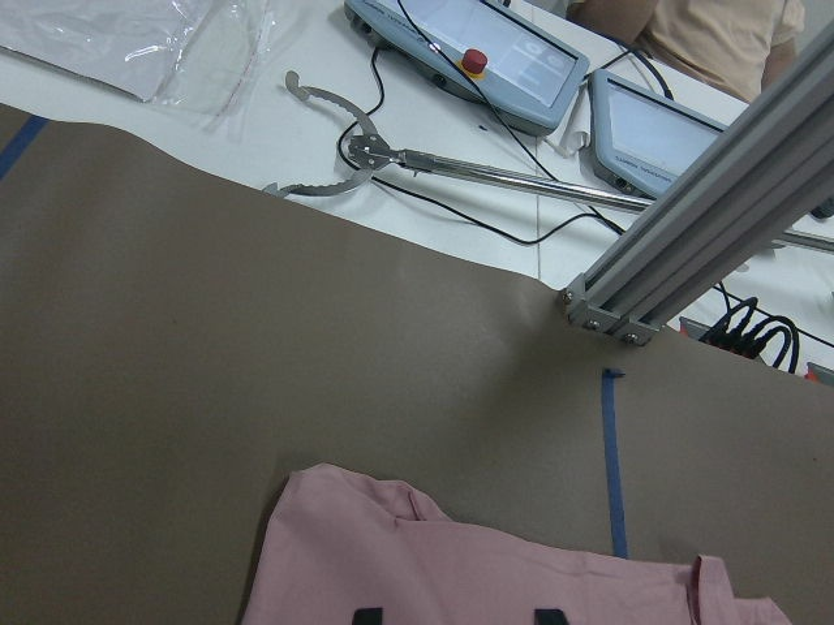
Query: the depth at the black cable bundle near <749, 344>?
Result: 60.6 cm
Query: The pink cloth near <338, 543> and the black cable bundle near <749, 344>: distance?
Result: 49.1 cm
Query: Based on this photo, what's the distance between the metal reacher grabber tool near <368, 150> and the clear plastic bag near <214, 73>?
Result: 17.4 cm
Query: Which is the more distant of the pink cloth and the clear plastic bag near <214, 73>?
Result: the clear plastic bag
